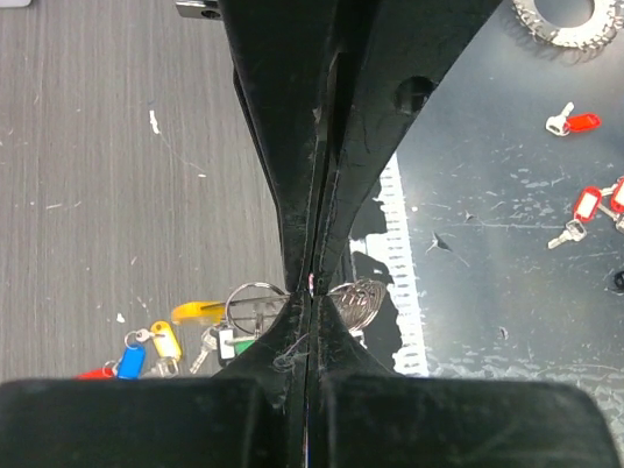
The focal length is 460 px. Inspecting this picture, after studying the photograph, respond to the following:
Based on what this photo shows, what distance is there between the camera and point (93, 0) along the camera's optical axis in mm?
589

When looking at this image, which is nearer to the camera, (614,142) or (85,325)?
(85,325)

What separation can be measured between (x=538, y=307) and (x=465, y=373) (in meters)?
0.116

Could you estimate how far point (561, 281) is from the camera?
0.525 meters

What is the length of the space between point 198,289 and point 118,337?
98mm

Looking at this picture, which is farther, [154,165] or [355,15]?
[154,165]

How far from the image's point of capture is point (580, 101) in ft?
1.935

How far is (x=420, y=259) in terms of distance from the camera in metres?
0.523

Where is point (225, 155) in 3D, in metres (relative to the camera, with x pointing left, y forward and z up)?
(0.103, 0.545, 0.093)

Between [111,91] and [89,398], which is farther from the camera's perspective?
[111,91]

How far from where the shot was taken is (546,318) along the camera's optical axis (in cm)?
51.2

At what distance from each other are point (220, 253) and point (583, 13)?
58.3 centimetres

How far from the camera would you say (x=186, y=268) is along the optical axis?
507 mm

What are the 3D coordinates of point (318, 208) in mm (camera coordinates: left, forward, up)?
(-2, 122, 7)

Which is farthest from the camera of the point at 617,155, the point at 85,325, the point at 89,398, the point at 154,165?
the point at 617,155

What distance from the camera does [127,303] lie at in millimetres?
493

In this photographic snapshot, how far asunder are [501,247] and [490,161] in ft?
0.357

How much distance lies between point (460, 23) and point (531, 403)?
0.069m

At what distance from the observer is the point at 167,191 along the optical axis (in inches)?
20.82

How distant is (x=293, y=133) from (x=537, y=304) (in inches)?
19.65

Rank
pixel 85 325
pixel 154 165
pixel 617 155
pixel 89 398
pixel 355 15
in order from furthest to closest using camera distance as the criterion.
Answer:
pixel 617 155 > pixel 154 165 > pixel 85 325 > pixel 355 15 > pixel 89 398

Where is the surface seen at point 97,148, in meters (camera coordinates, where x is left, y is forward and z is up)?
(0.252, 0.537, 0.100)

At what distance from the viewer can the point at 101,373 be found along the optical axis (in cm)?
47.1
